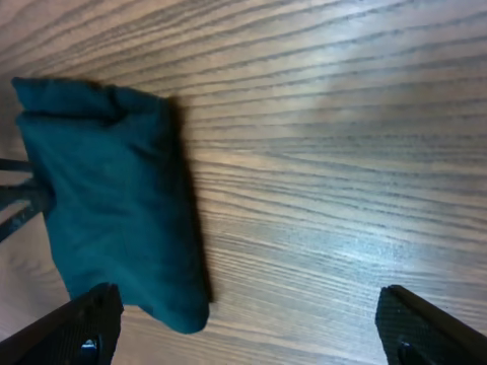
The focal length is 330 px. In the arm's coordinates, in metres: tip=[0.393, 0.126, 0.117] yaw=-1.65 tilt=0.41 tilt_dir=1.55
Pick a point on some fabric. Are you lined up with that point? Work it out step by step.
Fabric: pixel (99, 131)
Going straight down, the gripper lands at: (332, 156)
Error right in the image: about -0.162 m
Error up in the image: about 0.001 m
Image right, in the arm's axes = (cos(yaw), sin(yaw)) = (cos(-1.65), sin(-1.65)) = (-0.079, -0.997)
Image up, in the arm's axes = (-sin(yaw), cos(yaw)) = (0.997, -0.079)
Move = error right * image right + error up * image up = -0.162 * (-0.079, -0.997) + 0.001 * (0.997, -0.079) = (0.014, 0.161) m
Target = tip + move = (0.393, 0.126) + (0.014, 0.161) = (0.407, 0.287) m
Distance to move = sqrt(0.014^2 + 0.161^2) = 0.162 m
Lined up (within 0.02 m)? 0.162 >= 0.02, so no
